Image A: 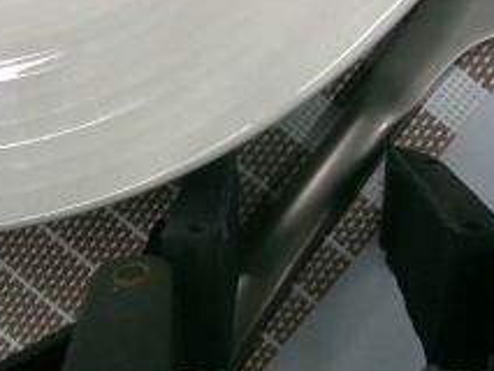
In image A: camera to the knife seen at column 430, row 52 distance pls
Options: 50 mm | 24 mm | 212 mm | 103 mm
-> 103 mm
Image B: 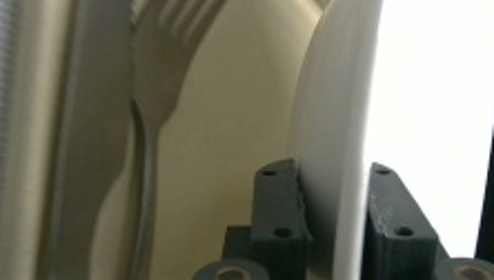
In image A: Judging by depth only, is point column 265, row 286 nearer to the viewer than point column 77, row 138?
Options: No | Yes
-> No
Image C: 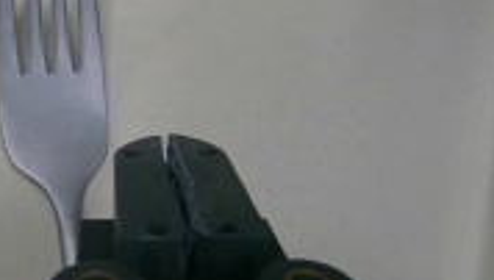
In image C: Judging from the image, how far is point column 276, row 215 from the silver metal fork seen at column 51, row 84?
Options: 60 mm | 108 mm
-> 60 mm
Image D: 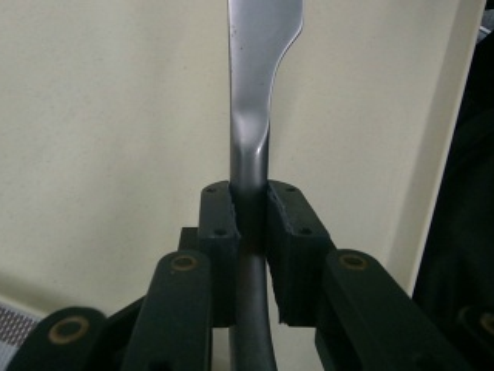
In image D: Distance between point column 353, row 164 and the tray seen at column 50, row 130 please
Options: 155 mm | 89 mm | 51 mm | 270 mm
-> 155 mm
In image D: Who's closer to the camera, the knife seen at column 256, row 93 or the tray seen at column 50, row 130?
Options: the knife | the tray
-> the knife
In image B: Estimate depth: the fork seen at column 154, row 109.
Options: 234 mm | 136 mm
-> 136 mm
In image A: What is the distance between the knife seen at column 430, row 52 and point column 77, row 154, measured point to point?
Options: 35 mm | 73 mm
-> 73 mm
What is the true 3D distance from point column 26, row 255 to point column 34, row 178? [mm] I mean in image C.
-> 17 mm.
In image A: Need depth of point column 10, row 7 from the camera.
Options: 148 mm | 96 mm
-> 96 mm
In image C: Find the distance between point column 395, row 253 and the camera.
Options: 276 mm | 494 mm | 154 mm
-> 154 mm
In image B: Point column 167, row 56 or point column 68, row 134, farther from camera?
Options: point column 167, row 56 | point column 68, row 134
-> point column 167, row 56
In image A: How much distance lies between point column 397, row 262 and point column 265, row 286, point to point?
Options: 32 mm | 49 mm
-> 32 mm
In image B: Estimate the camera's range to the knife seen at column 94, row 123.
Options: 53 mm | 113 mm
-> 113 mm
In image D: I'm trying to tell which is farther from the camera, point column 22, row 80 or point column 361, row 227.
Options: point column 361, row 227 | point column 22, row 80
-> point column 361, row 227
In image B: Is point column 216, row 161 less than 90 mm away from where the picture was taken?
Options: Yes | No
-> No
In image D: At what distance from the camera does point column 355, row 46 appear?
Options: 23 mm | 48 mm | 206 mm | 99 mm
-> 206 mm
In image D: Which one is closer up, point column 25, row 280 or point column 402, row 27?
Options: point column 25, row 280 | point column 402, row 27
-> point column 25, row 280
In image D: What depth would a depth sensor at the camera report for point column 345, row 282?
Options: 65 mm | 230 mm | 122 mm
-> 65 mm
